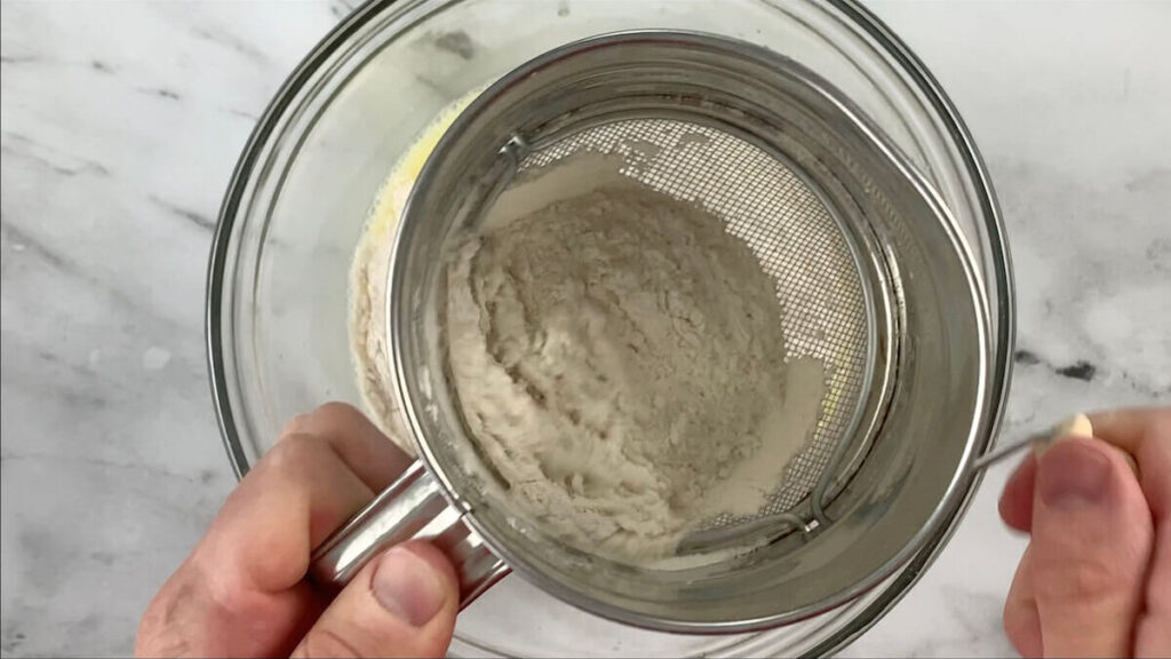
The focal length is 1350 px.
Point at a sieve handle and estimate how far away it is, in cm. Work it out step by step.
Position in the image: (405, 524)
Edges: (321, 544), (506, 564)
Size in the image = √((506 - 321)² + (564 - 544)²) = 186 px
Real size ≈ 4.2 cm
Depth = focal length × real size / size in the image = 1350 × 4.2 / 186 = 30.5 cm
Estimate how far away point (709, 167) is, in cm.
36.4
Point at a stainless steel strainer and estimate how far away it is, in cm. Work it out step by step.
Position in the image: (829, 309)
Edges: (440, 144), (961, 497)
Size in the image = √((961 - 440)² + (497 - 144)²) = 629 px
Real size ≈ 16.1 cm
Depth = focal length × real size / size in the image = 1350 × 16.1 / 629 = 34.6 cm
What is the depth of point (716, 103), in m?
0.36
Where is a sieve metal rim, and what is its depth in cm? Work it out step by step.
Position in the image: (666, 621)
Edges: (393, 266), (965, 495)
Size in the image = √((965 - 393)² + (495 - 266)²) = 616 px
Real size ≈ 13.9 cm
Depth = focal length × real size / size in the image = 1350 × 13.9 / 616 = 30.5 cm
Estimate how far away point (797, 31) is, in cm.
35.5
